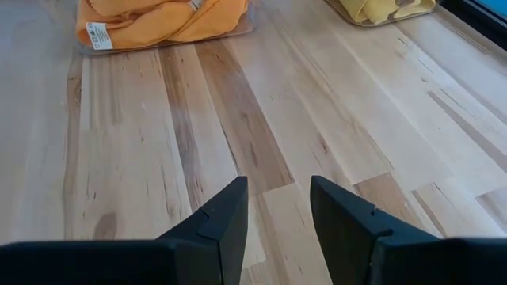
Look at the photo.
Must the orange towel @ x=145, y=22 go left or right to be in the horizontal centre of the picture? Right
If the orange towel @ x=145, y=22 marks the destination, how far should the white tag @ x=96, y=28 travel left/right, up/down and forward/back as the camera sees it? Right: 5.5cm, up: 0.8cm, forward: 0.3cm
